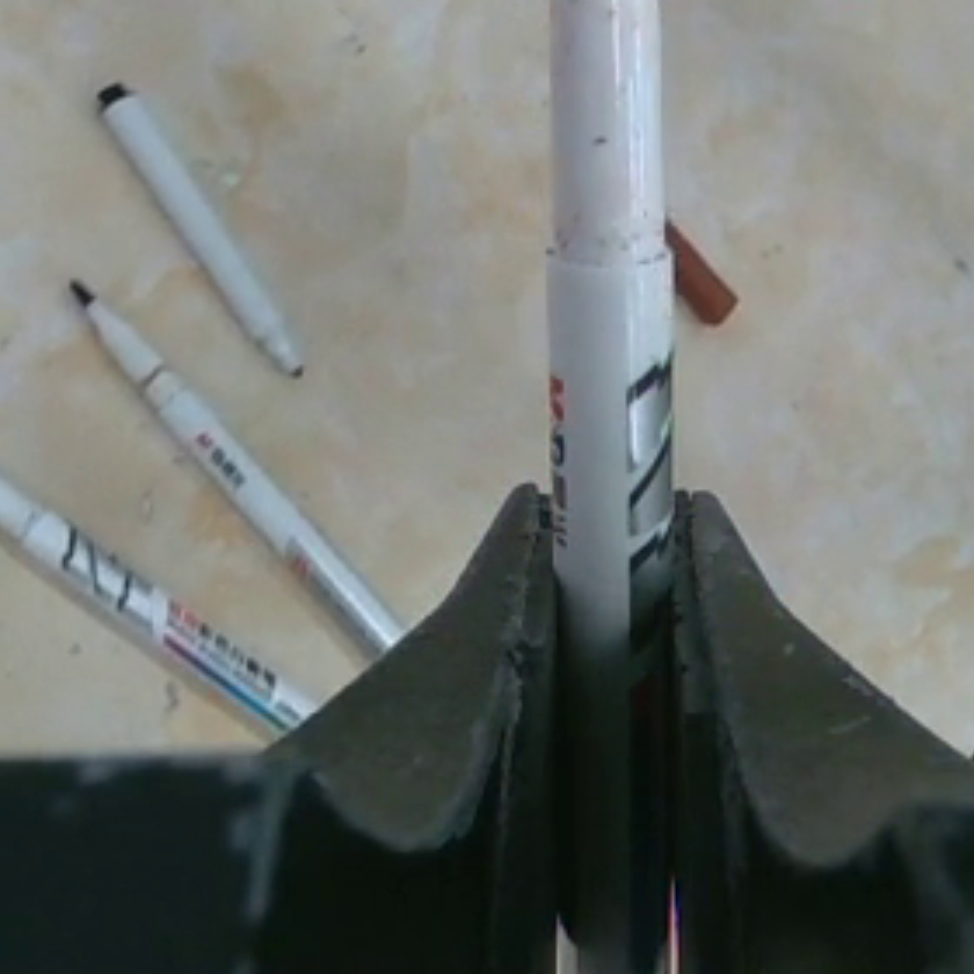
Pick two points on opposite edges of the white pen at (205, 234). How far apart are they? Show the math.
True size ~ 8.4 cm
Opposite edges: (108, 88), (299, 375)
Size in the image = sqrt((299 - 108)**2 + (375 - 88)**2) = 345 px
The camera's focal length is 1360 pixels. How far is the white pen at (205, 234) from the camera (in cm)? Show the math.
Depth = focal length * true size / size in the image = 1360 * 8.4 / 345 = 33.1 cm
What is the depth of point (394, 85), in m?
0.378
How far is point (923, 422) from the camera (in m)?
0.431
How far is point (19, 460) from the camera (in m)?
0.302
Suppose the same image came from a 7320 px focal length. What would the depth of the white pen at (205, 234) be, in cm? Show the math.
Depth = focal length * true size / size in the image = 7320 * 8.4 / 345 = 178.2 cm
